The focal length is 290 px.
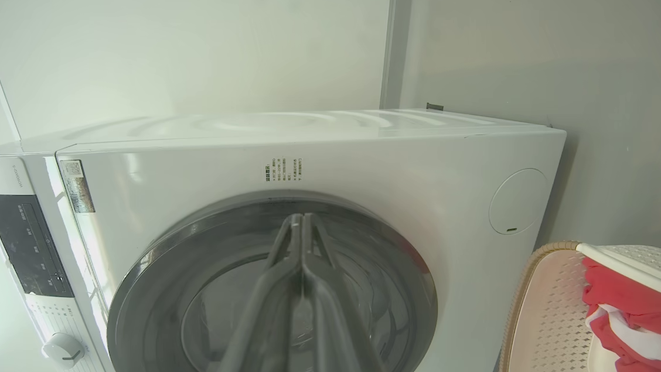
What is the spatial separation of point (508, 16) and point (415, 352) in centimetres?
66.4

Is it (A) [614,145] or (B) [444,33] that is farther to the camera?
(B) [444,33]

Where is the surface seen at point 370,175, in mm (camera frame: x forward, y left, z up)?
(419, -56, 15)

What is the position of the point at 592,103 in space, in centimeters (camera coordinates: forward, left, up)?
(44.9, -38.8, 12.2)

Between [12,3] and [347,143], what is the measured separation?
3.241 ft

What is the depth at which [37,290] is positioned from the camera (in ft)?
1.176

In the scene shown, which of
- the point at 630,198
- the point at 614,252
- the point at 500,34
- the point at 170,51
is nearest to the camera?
the point at 614,252

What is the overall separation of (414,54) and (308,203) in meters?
0.808

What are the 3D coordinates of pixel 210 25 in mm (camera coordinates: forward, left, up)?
(828, 336, 448)

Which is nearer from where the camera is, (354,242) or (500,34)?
(354,242)

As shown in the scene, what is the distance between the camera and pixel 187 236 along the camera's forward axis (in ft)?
1.185

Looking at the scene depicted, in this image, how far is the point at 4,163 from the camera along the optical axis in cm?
31.9

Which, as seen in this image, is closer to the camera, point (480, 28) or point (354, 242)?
point (354, 242)

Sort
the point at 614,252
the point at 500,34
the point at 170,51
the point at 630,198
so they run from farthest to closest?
the point at 170,51 → the point at 500,34 → the point at 630,198 → the point at 614,252

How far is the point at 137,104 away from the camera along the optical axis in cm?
82.6

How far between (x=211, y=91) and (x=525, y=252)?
0.881 metres

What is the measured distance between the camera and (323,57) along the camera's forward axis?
0.920 meters

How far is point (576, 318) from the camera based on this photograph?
0.398 metres

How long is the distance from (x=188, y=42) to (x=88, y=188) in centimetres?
63.4

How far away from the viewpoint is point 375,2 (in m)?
0.915

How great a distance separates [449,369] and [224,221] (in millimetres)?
538

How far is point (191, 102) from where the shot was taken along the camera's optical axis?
0.864m

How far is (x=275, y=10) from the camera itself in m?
0.860
